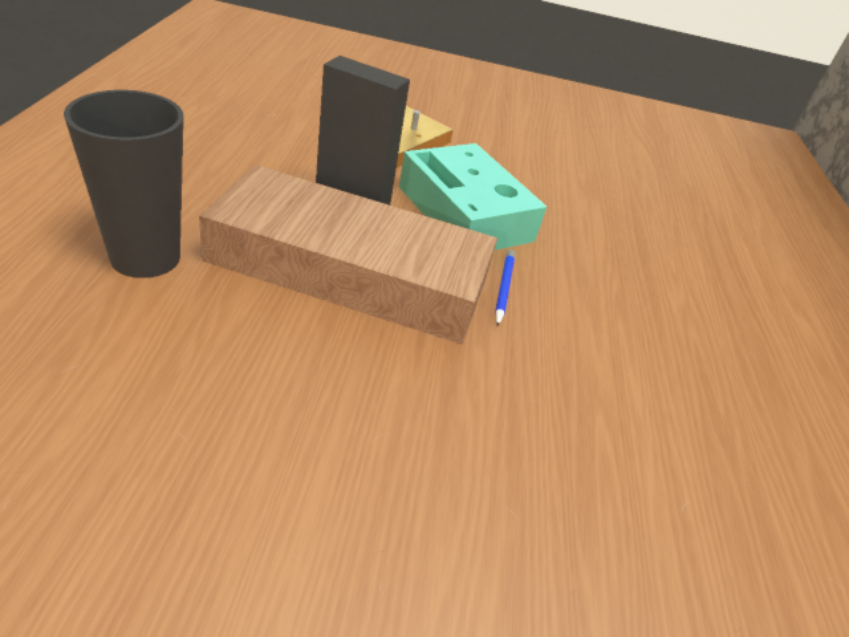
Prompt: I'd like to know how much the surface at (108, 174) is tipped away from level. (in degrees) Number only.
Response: 85

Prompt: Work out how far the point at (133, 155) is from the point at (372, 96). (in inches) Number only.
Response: 7

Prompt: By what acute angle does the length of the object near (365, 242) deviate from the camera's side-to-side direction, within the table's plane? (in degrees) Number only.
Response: 16

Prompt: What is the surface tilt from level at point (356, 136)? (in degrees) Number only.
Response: 90

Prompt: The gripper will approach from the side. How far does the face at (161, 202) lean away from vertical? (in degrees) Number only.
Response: 5

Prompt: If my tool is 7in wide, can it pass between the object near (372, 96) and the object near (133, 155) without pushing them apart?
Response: no

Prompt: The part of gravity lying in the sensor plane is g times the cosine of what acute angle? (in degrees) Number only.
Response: 41

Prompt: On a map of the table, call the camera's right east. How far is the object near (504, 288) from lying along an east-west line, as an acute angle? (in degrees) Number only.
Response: 78

